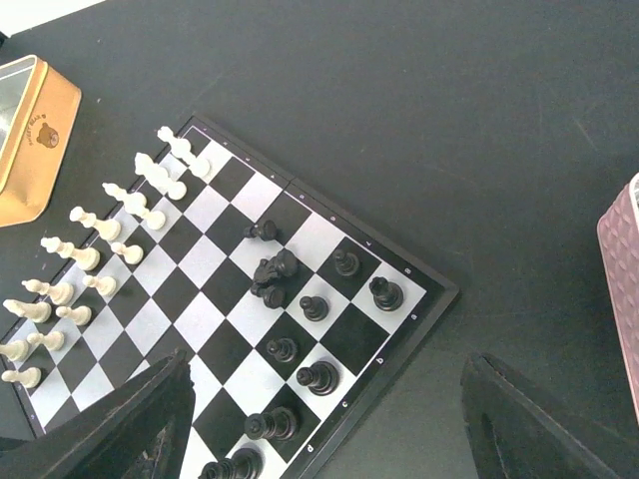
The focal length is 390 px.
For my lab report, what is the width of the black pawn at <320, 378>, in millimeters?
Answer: 22
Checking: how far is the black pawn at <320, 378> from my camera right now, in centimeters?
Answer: 22.1
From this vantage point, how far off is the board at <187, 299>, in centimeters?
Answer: 28.6
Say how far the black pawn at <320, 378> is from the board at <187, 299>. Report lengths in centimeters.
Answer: 12.2
